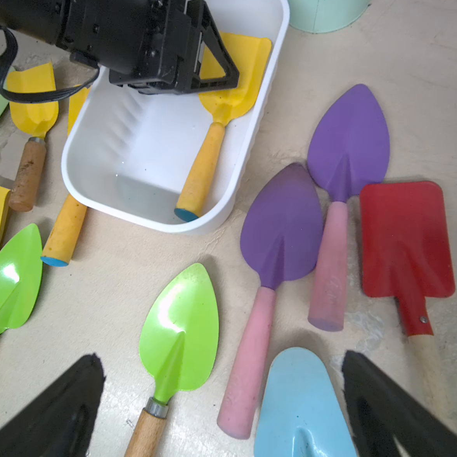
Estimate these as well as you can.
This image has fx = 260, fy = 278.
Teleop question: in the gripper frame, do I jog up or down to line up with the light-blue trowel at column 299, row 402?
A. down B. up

A

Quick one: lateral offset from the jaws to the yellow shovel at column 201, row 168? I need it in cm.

1.9 centimeters left

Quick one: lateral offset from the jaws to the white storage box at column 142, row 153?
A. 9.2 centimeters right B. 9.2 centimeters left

B

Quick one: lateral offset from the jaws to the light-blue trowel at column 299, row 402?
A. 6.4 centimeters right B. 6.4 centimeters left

A

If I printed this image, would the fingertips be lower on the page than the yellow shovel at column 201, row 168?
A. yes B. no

A

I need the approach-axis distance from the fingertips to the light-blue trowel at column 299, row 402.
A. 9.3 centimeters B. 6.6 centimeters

B

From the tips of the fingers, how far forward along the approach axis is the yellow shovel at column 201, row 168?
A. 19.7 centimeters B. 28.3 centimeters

A

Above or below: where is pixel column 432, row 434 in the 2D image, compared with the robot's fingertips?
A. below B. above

A

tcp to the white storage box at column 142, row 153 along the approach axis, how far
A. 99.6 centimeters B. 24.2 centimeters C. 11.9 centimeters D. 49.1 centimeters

B

